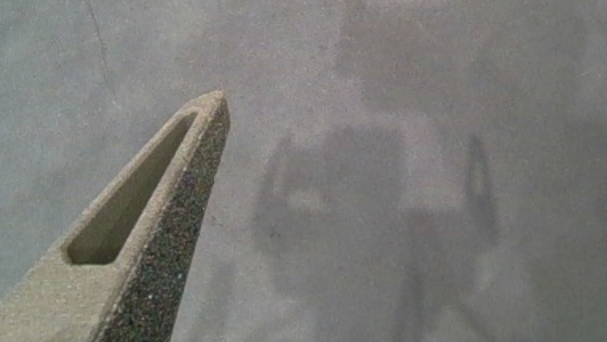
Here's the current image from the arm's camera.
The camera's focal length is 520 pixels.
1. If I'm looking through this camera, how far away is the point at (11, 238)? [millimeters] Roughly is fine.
Roughly 298 mm.
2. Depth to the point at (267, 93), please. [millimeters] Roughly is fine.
About 278 mm.
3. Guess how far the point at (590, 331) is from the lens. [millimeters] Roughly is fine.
I'd say 274 mm.
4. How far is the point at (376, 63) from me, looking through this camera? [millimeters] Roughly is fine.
271 mm from the camera.
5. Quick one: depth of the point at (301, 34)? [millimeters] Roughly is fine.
I'd estimate 273 mm.
